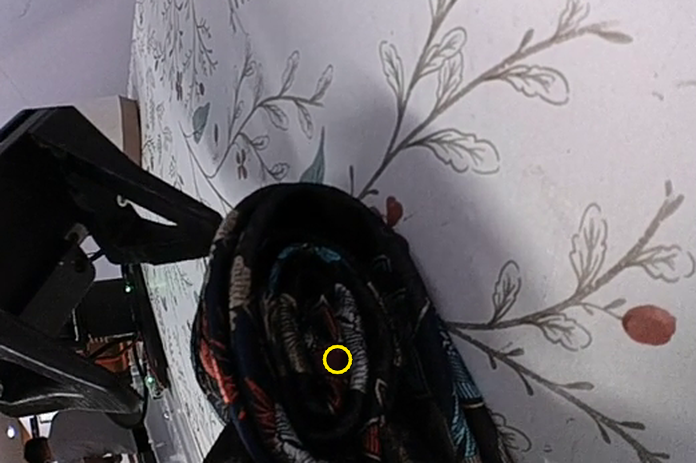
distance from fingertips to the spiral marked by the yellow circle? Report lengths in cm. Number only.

2.5

